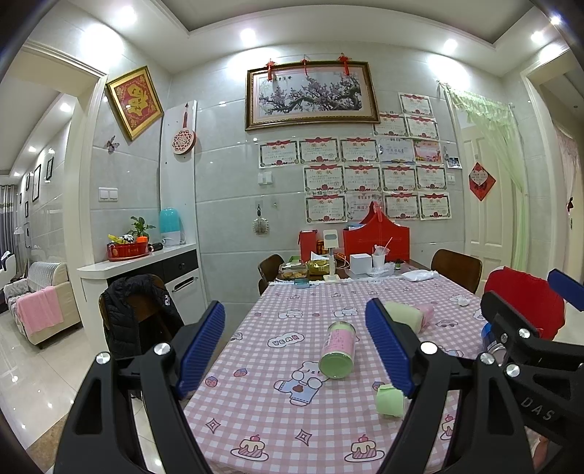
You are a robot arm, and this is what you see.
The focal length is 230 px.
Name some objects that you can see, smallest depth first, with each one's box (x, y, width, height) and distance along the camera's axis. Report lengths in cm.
black jacket: [102, 275, 82, 84]; 63.9 cm
brown chair: [431, 249, 51, 45]; 84.3 cm
white tissue box: [350, 253, 22, 22]; 108.3 cm
red and gold picture frame: [106, 66, 58, 75]; 109.1 cm
brown chair: [258, 254, 26, 31]; 112.7 cm
framed blossom painting: [246, 61, 134, 69]; 134.2 cm
blue and white humidifier: [160, 208, 21, 39]; 143.7 cm

